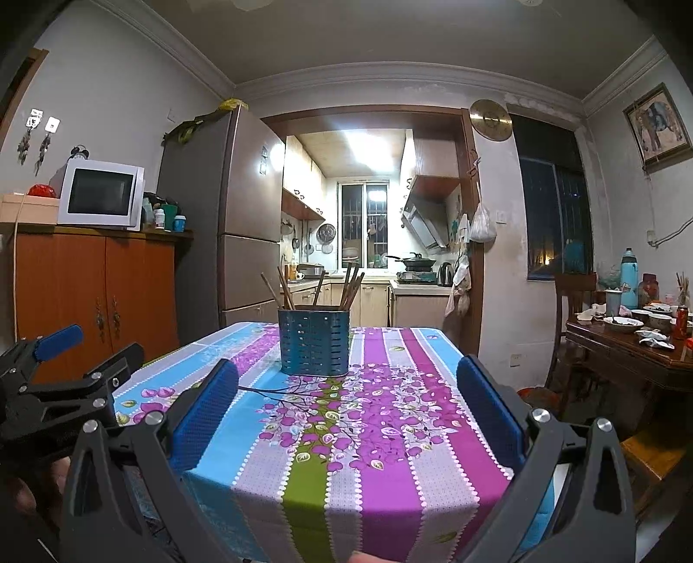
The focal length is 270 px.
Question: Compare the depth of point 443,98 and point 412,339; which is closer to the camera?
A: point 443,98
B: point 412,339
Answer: B

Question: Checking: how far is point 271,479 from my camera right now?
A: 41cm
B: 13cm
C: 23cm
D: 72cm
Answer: C

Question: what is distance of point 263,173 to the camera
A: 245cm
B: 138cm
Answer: B

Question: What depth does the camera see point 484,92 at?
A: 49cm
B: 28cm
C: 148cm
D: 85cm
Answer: C

